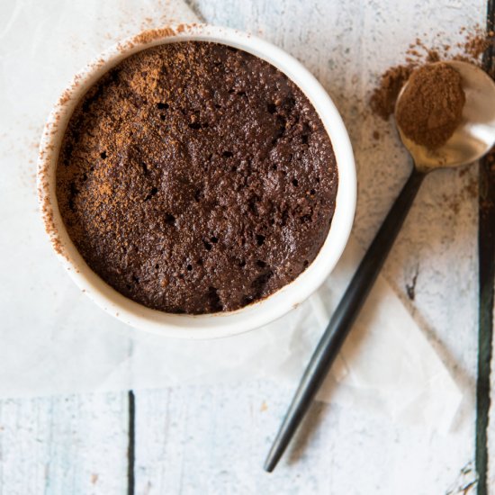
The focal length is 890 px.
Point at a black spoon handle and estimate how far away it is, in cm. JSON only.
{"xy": [343, 317], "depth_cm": 28.0}
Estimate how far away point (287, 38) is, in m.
0.280
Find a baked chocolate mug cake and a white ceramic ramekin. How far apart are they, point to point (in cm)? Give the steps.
Baked chocolate mug cake: pixel (197, 179), depth ≈ 24.9 cm
White ceramic ramekin: pixel (200, 321), depth ≈ 25.5 cm
Gap in the image plane ≈ 4.0 cm
Depth gap = 25.5 − 24.9 = 0.6 cm
Straight-line distance = √(gap in the image plane² + depth gap²) = √(4.0² + 0.6²) = 4.0 cm
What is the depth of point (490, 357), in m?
0.295
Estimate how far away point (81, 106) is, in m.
0.251
